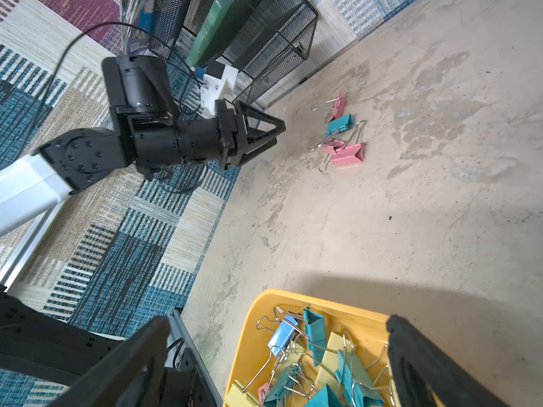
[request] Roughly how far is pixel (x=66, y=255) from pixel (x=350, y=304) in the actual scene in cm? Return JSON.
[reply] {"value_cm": 72.3}
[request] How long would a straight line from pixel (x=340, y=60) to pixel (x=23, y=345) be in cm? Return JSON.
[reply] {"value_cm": 72.6}
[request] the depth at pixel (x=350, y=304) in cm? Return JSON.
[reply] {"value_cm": 27.0}
